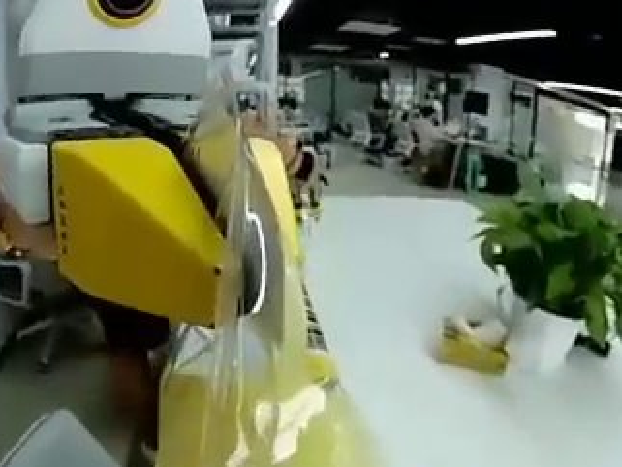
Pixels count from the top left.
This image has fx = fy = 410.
Input: which is nearer, the point at column 493, row 121 or the potted plant at column 570, row 256
(a) the potted plant at column 570, row 256
(b) the point at column 493, row 121
Output: a
Input: which is nearer, the large white table at column 572, row 466 or the small yellow box at column 479, row 345
(a) the small yellow box
(b) the large white table
Output: b
Input: which is nearer, the point at column 591, row 330 or the point at column 386, row 82
(a) the point at column 386, row 82
(b) the point at column 591, row 330
Output: b
Input: which is nearer, the point at column 41, row 398 or the point at column 522, row 280
(a) the point at column 522, row 280
(b) the point at column 41, row 398
Output: a
Input: which is nearer, the point at column 20, row 88 or the point at column 524, row 436
(a) the point at column 524, row 436
(b) the point at column 20, row 88
Output: b
Input: Estimate, in the real 3D scene, the distance from the small yellow box at column 479, row 345 to the large white table at column 572, row 466.
(a) 27 centimeters
(b) 3 centimeters
(c) 13 centimeters
(d) 6 centimeters
Output: a
